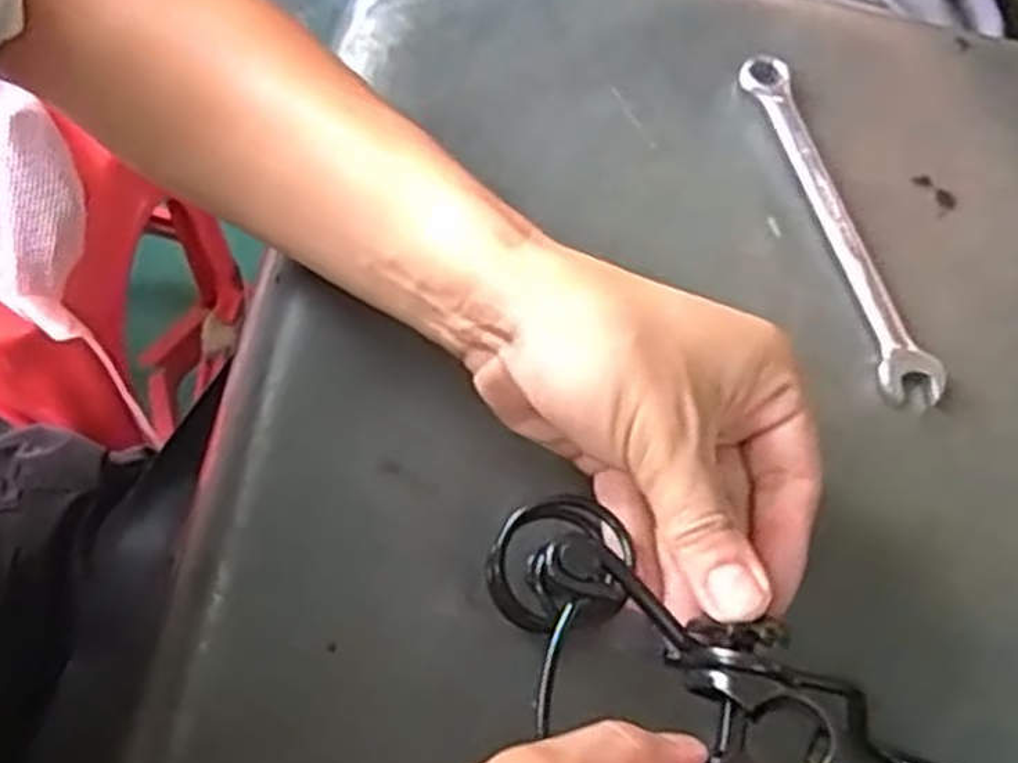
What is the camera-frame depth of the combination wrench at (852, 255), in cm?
42.5
